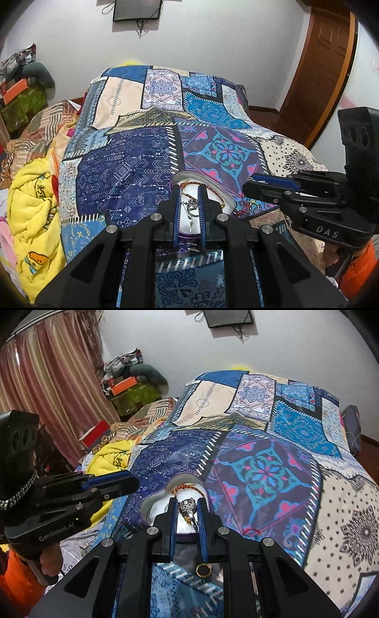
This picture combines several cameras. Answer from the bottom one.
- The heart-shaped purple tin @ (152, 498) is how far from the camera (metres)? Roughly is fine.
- Close to 0.21 m.
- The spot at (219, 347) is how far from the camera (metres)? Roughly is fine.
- Close to 0.98 m.
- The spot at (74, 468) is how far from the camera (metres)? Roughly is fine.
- Close to 1.41 m.
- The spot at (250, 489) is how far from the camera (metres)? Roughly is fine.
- Close to 0.20 m.
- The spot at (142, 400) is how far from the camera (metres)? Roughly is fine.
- Close to 1.47 m.
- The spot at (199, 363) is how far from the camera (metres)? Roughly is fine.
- Close to 1.20 m.
